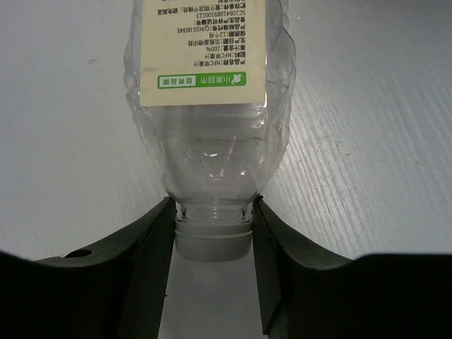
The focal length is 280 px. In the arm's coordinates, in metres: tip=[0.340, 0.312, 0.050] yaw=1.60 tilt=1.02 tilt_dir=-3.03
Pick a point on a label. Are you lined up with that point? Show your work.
Label: pixel (203, 46)
Where the gripper would land if lowered straight down: (214, 204)
Gap right in the image ~ 0.002 m
Gap up in the image ~ 0.063 m
Image right, in the arm's axes = (cos(yaw), sin(yaw)) = (cos(1.60), sin(1.60)) = (-0.029, 1.000)
Image up, in the arm's axes = (-sin(yaw), cos(yaw)) = (-1.000, -0.029)
Move = gap right * image right + gap up * image up = 0.002 * (-0.029, 1.000) + 0.063 * (-1.000, -0.029) = (-0.063, 0.000) m
Goal = tip + move = (0.340, 0.312) + (-0.063, 0.000) = (0.277, 0.312) m
Distance to move = sqrt((-0.063)**2 + 0.000**2) = 0.063 m
Lined up (within 0.02 m)? 0.063 >= 0.02, so no
